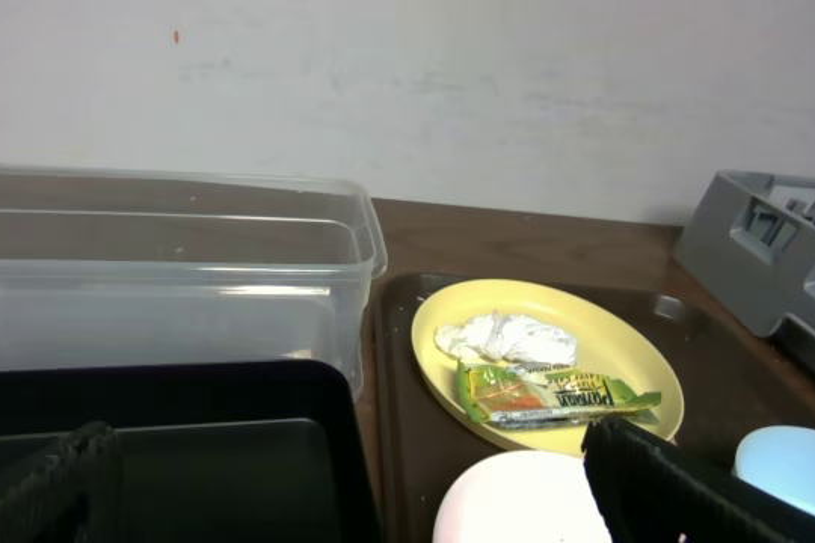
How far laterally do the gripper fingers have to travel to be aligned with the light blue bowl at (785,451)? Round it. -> Just about 24 cm right.
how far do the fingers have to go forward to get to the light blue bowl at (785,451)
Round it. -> I'd say 13 cm.
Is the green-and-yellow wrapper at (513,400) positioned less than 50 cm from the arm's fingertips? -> Yes.
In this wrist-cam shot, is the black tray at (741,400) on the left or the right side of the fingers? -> From what I can see, right.
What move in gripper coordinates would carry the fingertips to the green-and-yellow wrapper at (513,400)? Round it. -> Move 10 cm right, 14 cm down and 17 cm forward.
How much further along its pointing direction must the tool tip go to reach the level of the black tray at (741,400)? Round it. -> That'd be 21 cm.
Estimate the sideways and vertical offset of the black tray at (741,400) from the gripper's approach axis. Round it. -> The alignment correction needed for the black tray at (741,400) in the end effector's frame is 28 cm right and 17 cm down.
